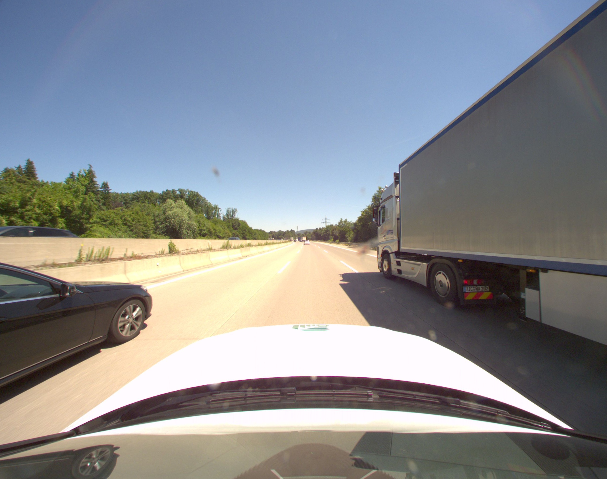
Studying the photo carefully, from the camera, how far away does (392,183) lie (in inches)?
333

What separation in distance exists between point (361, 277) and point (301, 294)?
12.0 feet

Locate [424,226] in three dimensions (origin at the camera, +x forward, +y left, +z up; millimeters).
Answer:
(5826, -3005, 282)

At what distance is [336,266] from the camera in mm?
13172

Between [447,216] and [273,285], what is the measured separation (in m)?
5.56

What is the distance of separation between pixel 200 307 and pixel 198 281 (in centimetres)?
402

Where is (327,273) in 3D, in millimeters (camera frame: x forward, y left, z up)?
(10474, -889, -1614)

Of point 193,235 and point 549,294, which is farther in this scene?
point 193,235

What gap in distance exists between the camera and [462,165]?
14.4 ft

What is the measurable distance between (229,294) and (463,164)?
6462mm

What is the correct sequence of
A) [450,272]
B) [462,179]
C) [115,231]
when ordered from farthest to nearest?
[115,231] > [450,272] > [462,179]

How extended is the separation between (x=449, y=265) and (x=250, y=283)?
6249 mm

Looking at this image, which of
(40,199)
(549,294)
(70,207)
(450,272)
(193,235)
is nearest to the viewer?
(549,294)

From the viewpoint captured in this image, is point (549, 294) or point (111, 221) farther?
point (111, 221)

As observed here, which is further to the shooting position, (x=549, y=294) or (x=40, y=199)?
(x=40, y=199)

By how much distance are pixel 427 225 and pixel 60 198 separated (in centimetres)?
4333

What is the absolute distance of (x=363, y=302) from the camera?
5544 millimetres

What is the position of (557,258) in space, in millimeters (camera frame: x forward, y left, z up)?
(2744, -3019, -244)

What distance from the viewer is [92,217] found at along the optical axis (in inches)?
1240

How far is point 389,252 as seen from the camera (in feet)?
27.9

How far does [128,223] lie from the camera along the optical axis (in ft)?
127

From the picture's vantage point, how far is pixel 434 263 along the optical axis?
5754mm

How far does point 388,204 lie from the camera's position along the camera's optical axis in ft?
28.2
